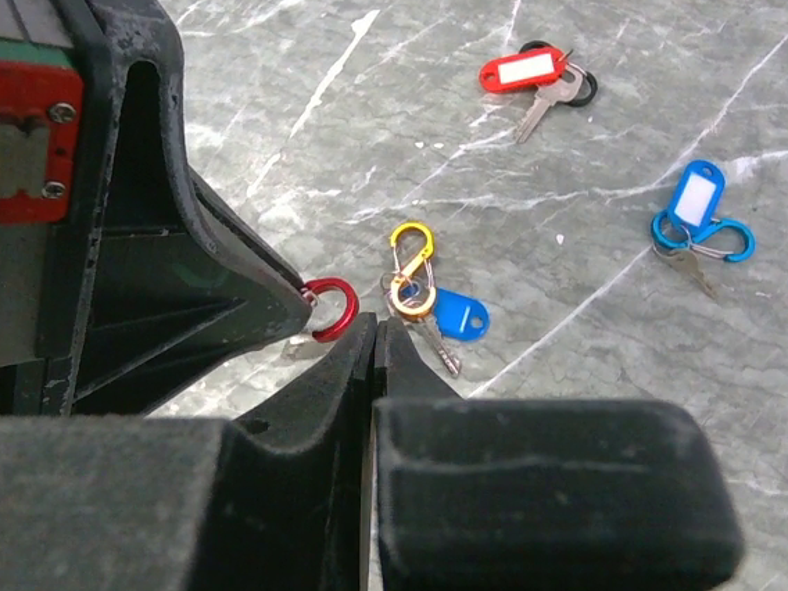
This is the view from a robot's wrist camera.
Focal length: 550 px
Tell me if the blue-rimmed tag at x=702, y=182 would slide into a 5 cm opening without touching the sides. (Y/N)
Answer: Y
length the red key tag at x=538, y=67 please
Answer: 4.9 cm or so.
